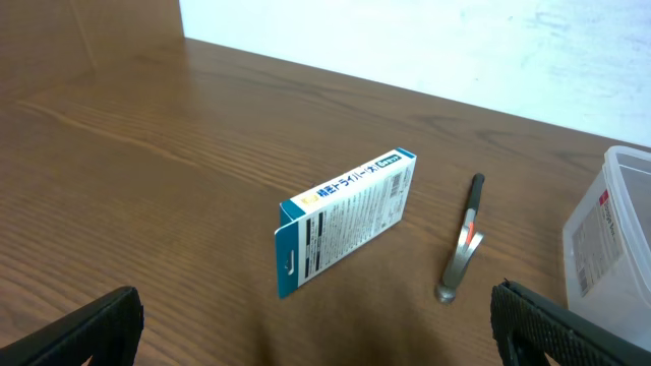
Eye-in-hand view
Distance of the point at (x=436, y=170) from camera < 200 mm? No.
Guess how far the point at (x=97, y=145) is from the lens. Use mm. 387 mm.
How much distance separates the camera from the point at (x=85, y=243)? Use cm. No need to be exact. 28 cm.
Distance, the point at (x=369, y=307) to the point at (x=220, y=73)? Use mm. 479 mm.
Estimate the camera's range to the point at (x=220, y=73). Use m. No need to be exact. 0.57 m.
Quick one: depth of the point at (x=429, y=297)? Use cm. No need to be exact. 27 cm.
